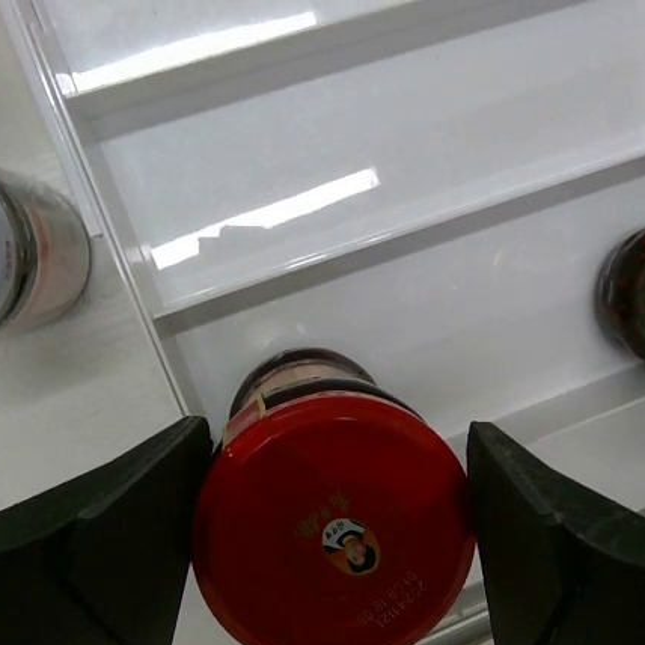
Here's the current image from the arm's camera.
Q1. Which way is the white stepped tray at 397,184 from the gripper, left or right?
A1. right

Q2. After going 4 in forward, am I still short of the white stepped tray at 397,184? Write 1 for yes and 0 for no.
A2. 1

